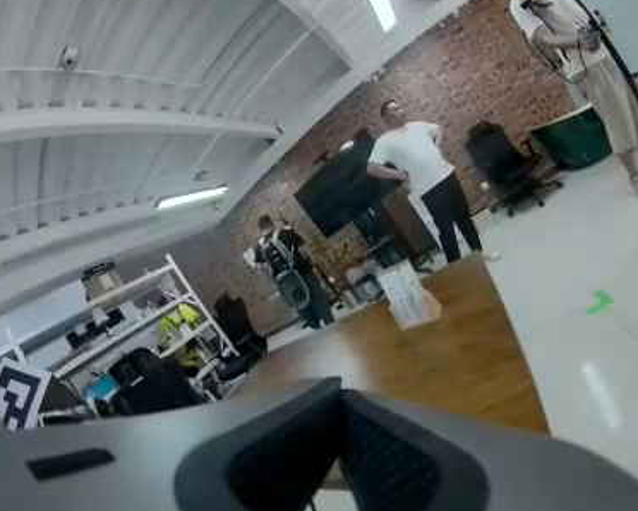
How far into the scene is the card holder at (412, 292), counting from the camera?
0.52 m
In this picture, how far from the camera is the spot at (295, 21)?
1.91 m
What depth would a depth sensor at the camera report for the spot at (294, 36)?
2.10 m
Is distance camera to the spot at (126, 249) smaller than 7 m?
yes
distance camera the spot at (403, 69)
2.70 m
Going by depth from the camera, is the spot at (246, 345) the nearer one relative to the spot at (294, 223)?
yes
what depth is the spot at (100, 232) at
2.76 m
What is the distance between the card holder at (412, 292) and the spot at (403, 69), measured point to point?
3.37 m
